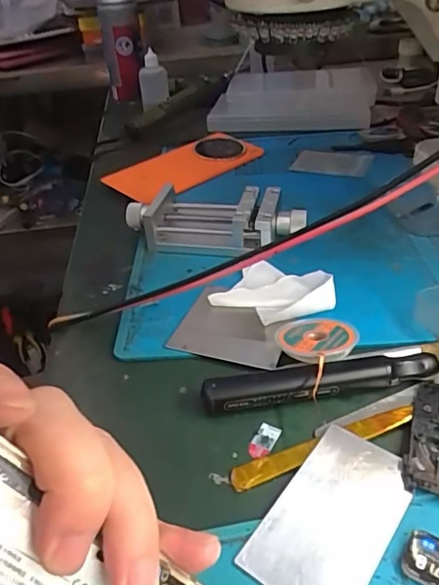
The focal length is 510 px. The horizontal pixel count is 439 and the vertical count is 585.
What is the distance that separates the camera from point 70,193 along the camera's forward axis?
3.410 feet

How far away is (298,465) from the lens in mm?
237

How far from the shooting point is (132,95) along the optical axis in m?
0.759

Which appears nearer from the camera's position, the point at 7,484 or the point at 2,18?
the point at 7,484

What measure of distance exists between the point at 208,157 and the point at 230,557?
413mm

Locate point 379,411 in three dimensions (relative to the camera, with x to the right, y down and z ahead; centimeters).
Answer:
(8.0, 5.9, 25.7)

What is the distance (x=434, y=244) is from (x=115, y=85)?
1.712ft

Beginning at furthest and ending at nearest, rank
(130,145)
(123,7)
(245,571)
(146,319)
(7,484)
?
(123,7) > (130,145) > (146,319) > (245,571) > (7,484)

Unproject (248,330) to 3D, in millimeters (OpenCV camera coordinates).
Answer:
(18, 23, 312)

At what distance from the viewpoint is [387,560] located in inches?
7.88

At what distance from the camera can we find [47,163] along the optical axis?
1.114 meters

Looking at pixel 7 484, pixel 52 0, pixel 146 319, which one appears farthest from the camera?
pixel 52 0

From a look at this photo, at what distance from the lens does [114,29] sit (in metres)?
0.681

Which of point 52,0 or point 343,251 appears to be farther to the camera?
point 52,0

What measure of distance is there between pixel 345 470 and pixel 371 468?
0.012 m

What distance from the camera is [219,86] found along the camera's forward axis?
65.9 centimetres

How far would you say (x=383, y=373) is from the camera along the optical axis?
10.47 inches

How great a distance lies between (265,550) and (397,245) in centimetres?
24.6

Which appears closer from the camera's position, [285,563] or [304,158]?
[285,563]

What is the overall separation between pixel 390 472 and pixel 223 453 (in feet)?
0.251

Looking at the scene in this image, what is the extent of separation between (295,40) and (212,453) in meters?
0.251

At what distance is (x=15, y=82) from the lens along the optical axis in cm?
82.0

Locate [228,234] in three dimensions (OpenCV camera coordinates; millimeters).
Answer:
(7, -43, 382)
